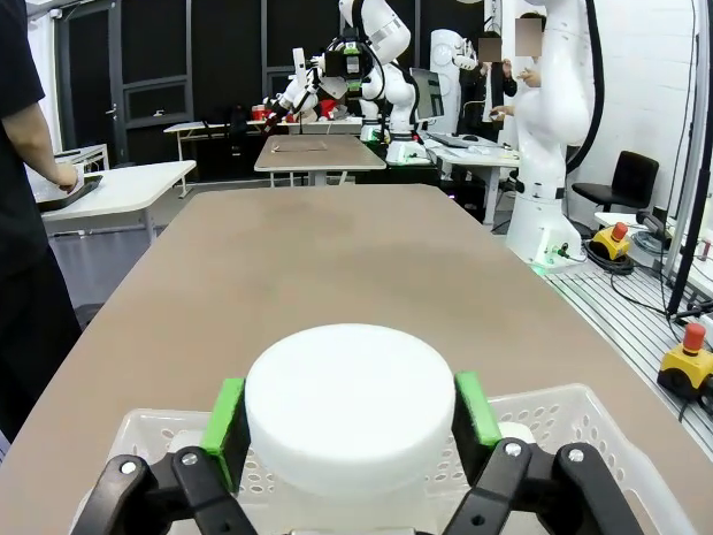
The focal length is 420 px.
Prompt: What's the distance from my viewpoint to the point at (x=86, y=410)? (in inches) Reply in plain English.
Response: The point at (x=86, y=410) sits about 11.6 inches away.

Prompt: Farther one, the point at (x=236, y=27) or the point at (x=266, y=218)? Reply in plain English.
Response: The point at (x=236, y=27) is further away.

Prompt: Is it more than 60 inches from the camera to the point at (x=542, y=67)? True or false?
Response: False

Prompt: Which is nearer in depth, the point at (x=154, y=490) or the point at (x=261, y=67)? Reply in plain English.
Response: The point at (x=154, y=490) is in front.

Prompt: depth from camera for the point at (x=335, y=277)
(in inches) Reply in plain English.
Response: Looks like 21.3 inches.

